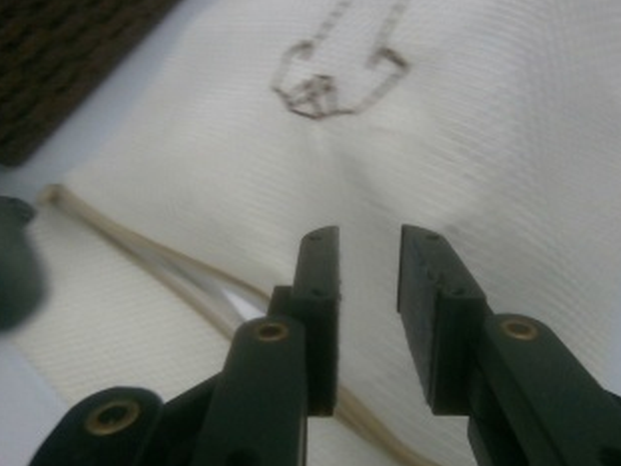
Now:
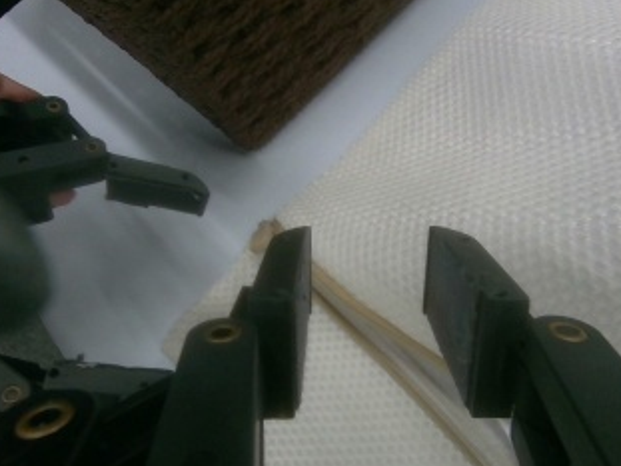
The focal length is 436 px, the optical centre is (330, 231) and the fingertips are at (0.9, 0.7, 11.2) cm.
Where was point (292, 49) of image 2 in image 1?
[23, 78]
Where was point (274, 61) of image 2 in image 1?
[6, 87]
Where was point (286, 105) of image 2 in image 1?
[34, 124]
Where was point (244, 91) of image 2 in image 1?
out of view
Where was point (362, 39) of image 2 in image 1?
[98, 67]
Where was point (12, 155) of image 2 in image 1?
out of view
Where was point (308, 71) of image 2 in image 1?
[50, 95]
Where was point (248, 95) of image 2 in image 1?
out of view
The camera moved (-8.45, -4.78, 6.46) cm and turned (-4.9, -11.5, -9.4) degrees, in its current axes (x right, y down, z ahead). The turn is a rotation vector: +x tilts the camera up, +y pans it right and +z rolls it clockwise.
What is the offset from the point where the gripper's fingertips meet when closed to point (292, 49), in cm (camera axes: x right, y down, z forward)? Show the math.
Match in image 1: (23, 78)
Lens distortion: small
Corrected for the turn = (23, 78) rotated by (4.9, 11.5, 9.4) degrees = (159, 15)
Shift in x = 159 − 292 = -133 px
Pixels from centre = 159 − 330 = -171 px
Depth = (focal length × move right − pixels from centre × move ahead) / shift = (436 × (-8.45) − (-171) × 6.46) / (-133) = (-3684.2 − (-1104.66)) / (-133) = -2579.54 / (-133) = 19.4 cm
Right of the camera = (x − centre x) × depth / focal length = (292 − 330) × 19.4 / 436 = -1.7 cm
Down from the camera = (y − centre y) × depth / focal length = (49 − 231) × 19.4 / 436 = -8.1 cm
From the fingertips = (right, down, depth) − fingertips = (-1.7, -8.1, 19.4) − (0.9, 0.7, 11.2) = (-2.6, -8.8, 8.2) cm
Between the fingers? no
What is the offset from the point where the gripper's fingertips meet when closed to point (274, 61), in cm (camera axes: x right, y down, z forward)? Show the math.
Match in image 1: (6, 87)
Lens distortion: small
Corrected for the turn = (6, 87) rotated by (4.9, 11.5, 9.4) degrees = (144, 22)
Shift in x = 144 − 274 = -130 px
Pixels from centre = 144 − 330 = -186 px
Depth = (focal length × move right − pixels from centre × move ahead) / shift = (436 × (-8.45) − (-186) × 6.46) / (-130) = (-3684.2 − (-1201.56)) / (-130) = -2482.64 / (-130) = 19.1 cm
Right of the camera = (x − centre x) × depth / focal length = (274 − 330) × 19.1 / 436 = -2.5 cm
Down from the camera = (y − centre y) × depth / focal length = (61 − 231) × 19.1 / 436 = -7.4 cm
From the fingertips = (right, down, depth) − fingertips = (-2.5, -7.4, 19.1) − (0.9, 0.7, 11.2) = (-3.4, -8.1, 7.9) cm
Between the fingers? no
